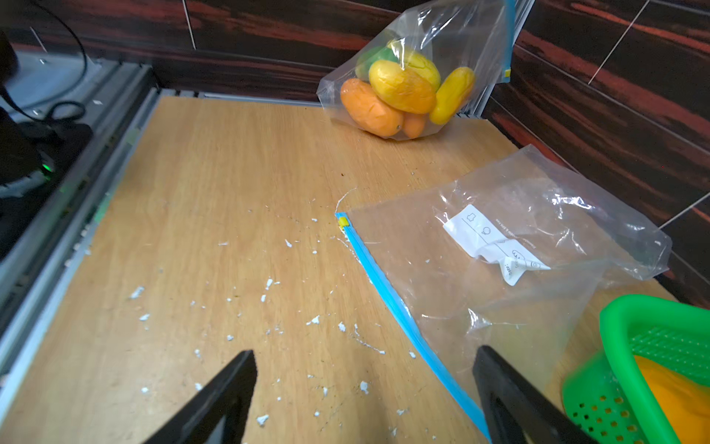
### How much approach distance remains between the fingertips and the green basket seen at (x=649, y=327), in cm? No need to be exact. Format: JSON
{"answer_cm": 8}

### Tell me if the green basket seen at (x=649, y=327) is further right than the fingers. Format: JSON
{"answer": true}

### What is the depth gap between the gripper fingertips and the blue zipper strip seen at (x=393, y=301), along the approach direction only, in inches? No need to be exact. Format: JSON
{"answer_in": 5}

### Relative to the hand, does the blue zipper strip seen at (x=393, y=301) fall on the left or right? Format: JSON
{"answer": "right"}

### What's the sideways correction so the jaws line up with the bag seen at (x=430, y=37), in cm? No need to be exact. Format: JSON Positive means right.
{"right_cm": 10}

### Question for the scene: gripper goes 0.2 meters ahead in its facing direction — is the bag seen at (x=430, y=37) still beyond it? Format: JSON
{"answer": true}

